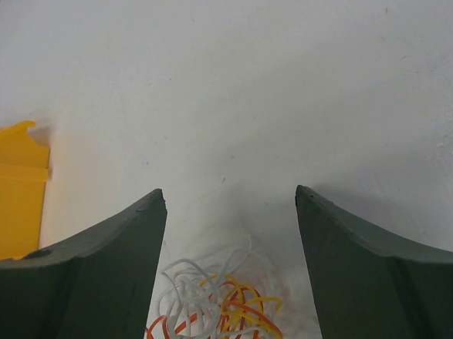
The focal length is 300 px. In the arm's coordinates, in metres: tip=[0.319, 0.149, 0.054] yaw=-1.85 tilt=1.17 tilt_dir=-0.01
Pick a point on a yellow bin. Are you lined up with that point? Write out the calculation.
Yellow bin: at (15, 159)
Where the gripper would land if lowered vertically: (272, 198)
Offset right in the image ≈ -0.261 m
Offset up in the image ≈ 0.047 m
Image right, in the arm's axes = (cos(yaw), sin(yaw)) = (cos(-1.85), sin(-1.85)) = (-0.276, -0.961)
Image up, in the arm's axes = (-sin(yaw), cos(yaw)) = (0.961, -0.276)
Move = offset right × image right + offset up × image up = -0.261 × (-0.276, -0.961) + 0.047 × (0.961, -0.276) = (0.117, 0.238) m
Goal = tip + move = (0.319, 0.149) + (0.117, 0.238) = (0.436, 0.387) m
Distance to move = √(0.117² + 0.238²) = 0.265 m
Lined up (within 0.02 m)? 0.265 ≥ 0.02, so no
